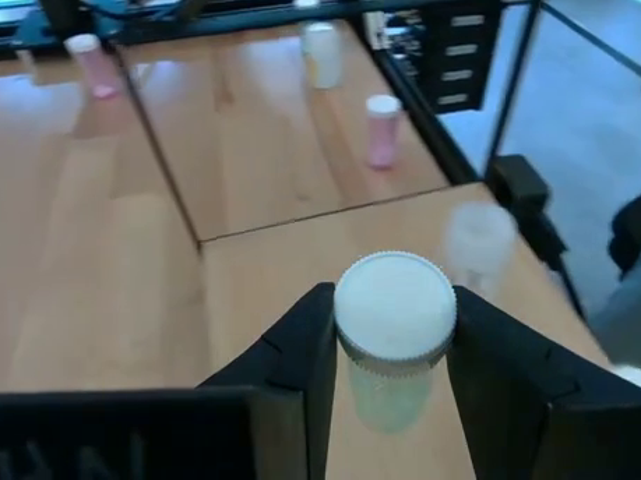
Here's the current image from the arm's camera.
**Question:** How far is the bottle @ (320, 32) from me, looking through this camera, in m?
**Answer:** 0.469

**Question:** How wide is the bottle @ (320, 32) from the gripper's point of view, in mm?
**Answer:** 39

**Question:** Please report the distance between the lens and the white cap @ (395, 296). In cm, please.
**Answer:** 9.9

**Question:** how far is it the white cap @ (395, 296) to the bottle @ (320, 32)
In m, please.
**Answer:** 0.435

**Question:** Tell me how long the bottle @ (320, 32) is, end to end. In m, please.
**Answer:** 0.067

